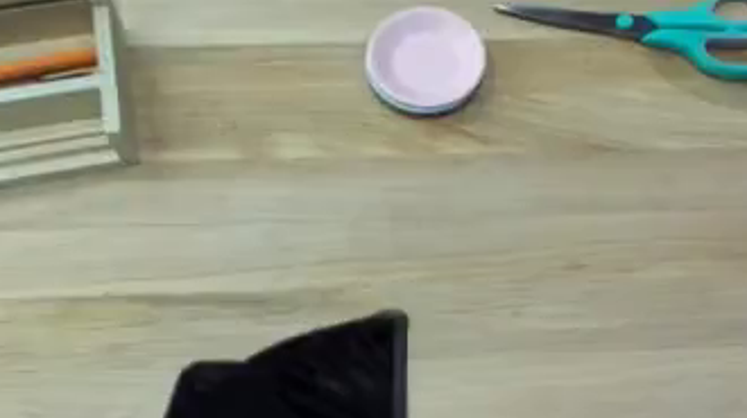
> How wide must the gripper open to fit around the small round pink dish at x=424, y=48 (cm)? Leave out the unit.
8.1
